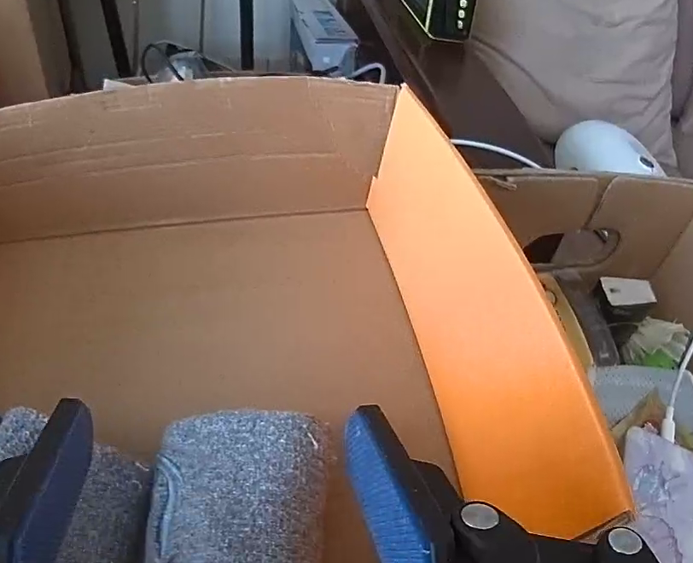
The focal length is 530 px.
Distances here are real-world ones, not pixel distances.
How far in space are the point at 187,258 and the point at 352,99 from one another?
130 millimetres

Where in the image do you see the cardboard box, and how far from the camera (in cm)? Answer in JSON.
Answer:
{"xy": [165, 304], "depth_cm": 26.5}

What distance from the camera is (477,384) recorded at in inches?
8.66

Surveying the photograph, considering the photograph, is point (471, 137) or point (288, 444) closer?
point (288, 444)

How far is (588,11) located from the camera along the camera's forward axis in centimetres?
70.4

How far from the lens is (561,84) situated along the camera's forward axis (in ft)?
2.38

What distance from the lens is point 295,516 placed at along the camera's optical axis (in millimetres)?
171

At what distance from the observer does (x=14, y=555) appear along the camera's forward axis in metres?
0.06

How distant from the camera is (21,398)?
0.21m

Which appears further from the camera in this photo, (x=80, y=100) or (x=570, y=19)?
(x=570, y=19)

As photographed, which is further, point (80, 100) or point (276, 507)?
point (80, 100)

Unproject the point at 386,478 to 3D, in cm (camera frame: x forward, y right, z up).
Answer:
(9.3, 0.9, -3.6)

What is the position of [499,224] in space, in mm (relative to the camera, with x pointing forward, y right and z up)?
(204, 62, 22)

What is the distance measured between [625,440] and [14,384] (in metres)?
0.33

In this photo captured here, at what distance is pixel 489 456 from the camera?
208 mm

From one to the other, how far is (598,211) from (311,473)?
10.49 inches

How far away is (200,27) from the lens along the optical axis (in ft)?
2.89

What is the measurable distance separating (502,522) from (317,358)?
0.607 ft
